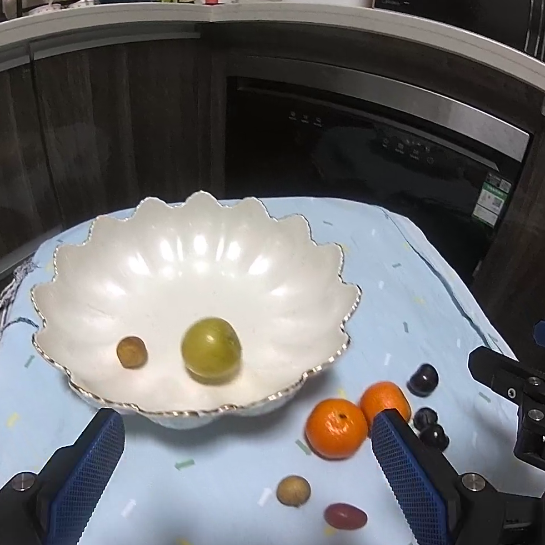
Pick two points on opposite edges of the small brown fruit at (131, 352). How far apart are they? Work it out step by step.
Real span ≈ 2.9 cm
Endpoints: (126, 337), (138, 369)
Span in the image = √((138 - 126)² + (369 - 337)²) = 34 px
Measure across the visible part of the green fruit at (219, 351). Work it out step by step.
Real span ≈ 4.9 cm
Endpoints: (180, 351), (241, 351)
Span in the image = 241 - 180 = 61 px
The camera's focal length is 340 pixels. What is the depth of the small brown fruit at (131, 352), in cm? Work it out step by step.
Distance = focal length · real span / span in the image = 340 · 2.9 / 34 = 29.0 cm
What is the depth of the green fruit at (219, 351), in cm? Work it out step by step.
Distance = focal length · real span / span in the image = 340 · 4.9 / 61 = 27.3 cm
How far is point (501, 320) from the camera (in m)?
0.500
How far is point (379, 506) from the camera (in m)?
0.209
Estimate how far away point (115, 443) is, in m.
0.100
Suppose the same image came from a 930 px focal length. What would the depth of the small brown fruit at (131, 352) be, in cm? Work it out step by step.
Distance = focal length · real span / span in the image = 930 · 2.9 / 34 = 79.3 cm
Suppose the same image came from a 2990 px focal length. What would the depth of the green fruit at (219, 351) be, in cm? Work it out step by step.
Distance = focal length · real span / span in the image = 2990 · 4.9 / 61 = 240.2 cm
